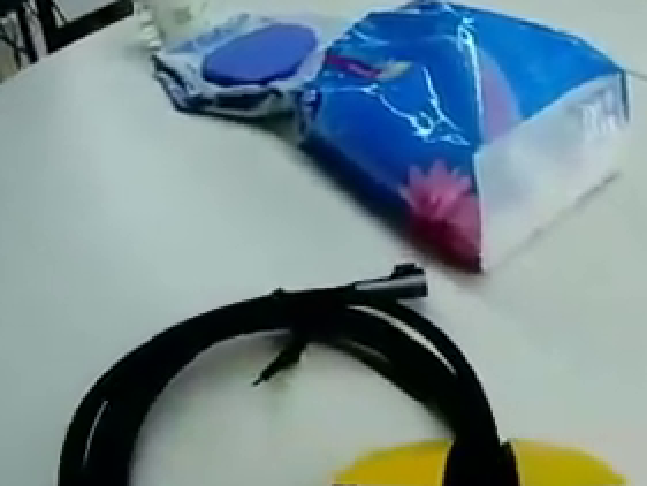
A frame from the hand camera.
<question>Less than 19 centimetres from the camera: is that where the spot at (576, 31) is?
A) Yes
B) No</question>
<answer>B</answer>
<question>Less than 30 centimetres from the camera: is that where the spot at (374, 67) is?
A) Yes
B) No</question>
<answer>A</answer>
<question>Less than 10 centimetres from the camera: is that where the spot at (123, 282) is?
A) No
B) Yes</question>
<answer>A</answer>
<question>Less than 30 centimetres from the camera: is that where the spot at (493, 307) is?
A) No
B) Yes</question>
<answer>B</answer>
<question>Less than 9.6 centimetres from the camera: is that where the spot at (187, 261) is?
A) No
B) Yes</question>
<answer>A</answer>
